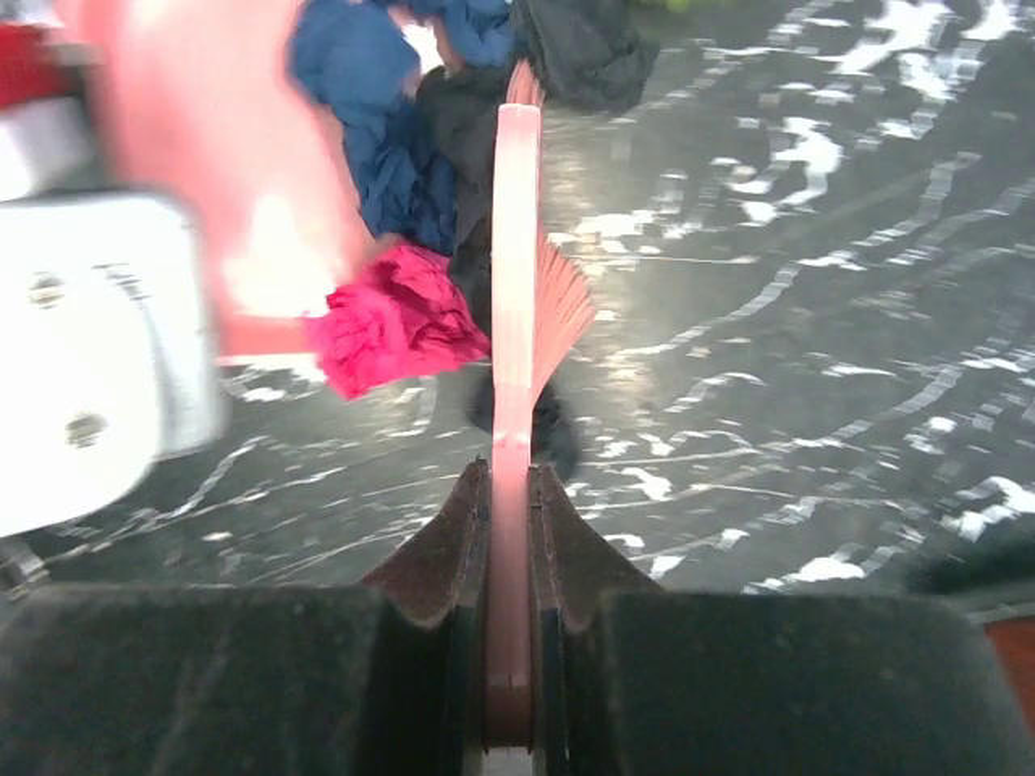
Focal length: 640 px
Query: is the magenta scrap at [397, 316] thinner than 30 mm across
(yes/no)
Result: No.
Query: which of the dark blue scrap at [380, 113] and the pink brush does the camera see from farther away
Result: The dark blue scrap.
